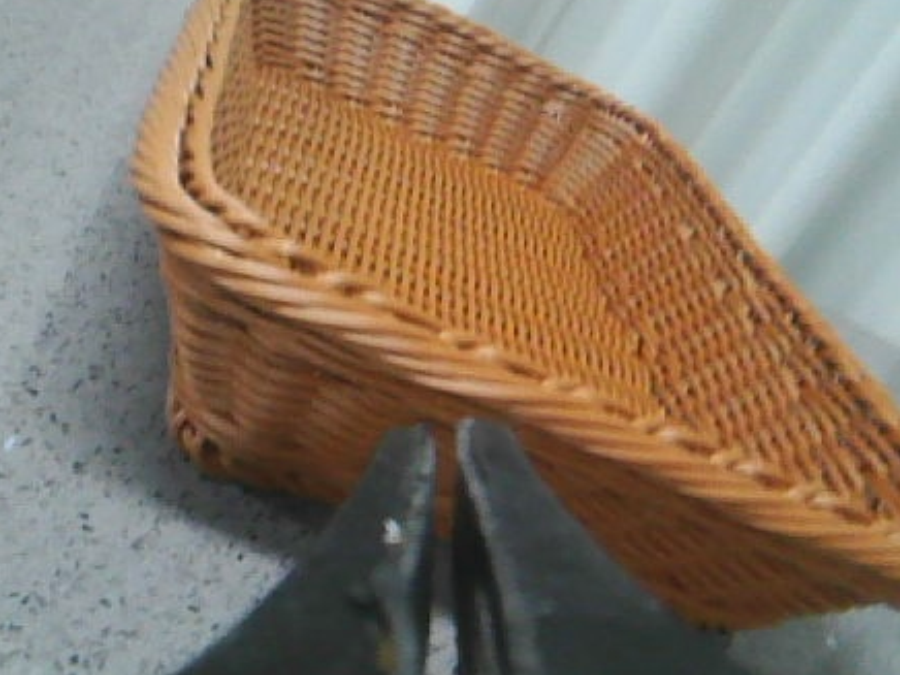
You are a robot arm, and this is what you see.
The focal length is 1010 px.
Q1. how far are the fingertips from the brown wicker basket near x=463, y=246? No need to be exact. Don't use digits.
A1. two hundred eighty millimetres

